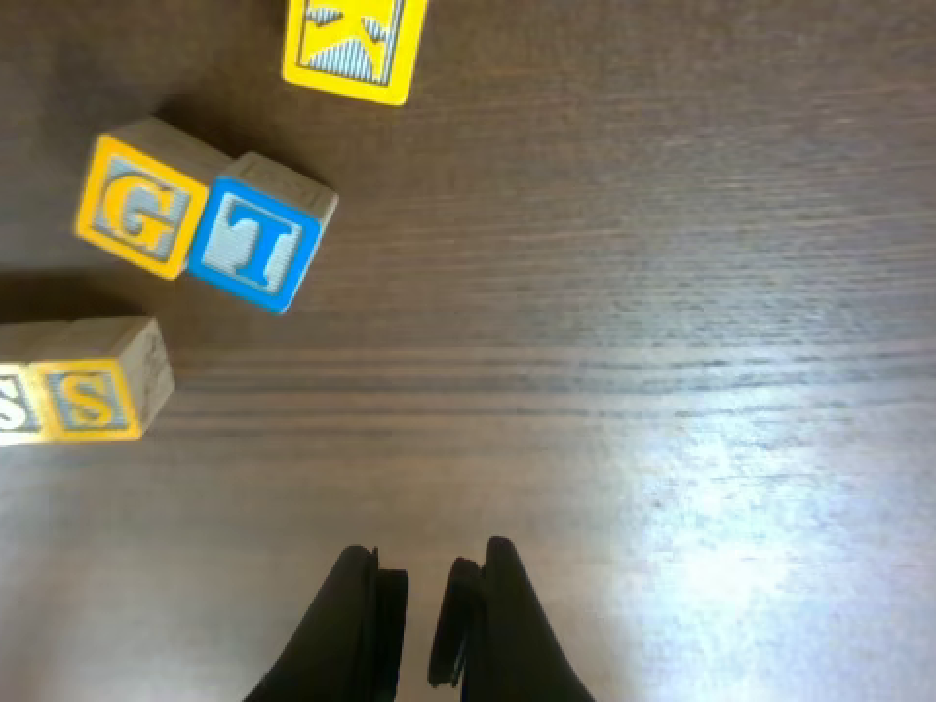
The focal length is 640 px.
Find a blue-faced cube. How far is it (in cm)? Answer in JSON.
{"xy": [268, 207], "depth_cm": 16.4}
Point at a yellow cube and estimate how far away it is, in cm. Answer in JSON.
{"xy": [355, 38], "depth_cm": 14.3}
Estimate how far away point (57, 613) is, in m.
0.298
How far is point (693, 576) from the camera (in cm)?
25.7
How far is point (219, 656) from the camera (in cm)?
30.5
